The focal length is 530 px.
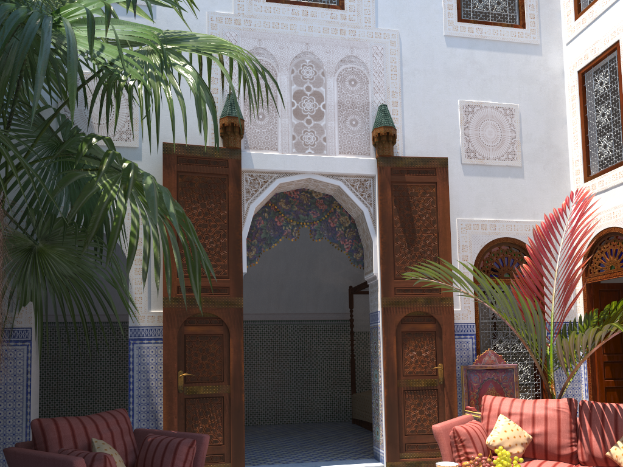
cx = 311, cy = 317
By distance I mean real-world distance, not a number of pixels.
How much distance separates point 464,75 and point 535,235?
1.70 meters

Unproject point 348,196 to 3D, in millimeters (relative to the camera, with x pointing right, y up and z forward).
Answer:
(299, 972, 4259)

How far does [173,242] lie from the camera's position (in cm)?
311

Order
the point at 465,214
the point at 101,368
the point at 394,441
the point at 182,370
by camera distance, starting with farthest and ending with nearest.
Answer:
the point at 101,368 → the point at 465,214 → the point at 394,441 → the point at 182,370

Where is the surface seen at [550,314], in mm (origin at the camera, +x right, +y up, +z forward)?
(2019, 30, 4506)

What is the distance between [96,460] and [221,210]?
218 cm

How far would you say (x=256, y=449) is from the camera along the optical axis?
16.4 ft

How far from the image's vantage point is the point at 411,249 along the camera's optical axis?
4.22m

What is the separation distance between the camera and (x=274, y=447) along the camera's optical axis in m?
5.09

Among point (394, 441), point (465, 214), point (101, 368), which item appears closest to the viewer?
point (394, 441)

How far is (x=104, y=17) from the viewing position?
2123 mm

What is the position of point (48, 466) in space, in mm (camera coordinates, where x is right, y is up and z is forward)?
(-1157, -653, 2343)

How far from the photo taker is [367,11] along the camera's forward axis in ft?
14.4

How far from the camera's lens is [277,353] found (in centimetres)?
683

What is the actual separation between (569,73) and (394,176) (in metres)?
1.92

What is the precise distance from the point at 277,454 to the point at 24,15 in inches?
146

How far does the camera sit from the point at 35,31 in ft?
6.10

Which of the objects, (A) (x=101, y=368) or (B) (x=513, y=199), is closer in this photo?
(B) (x=513, y=199)

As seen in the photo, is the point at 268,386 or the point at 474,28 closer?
the point at 474,28

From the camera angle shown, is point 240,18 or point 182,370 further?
point 240,18

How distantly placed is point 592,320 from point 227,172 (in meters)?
2.83

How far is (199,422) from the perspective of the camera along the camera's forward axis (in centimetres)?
382

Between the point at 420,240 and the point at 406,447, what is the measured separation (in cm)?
162
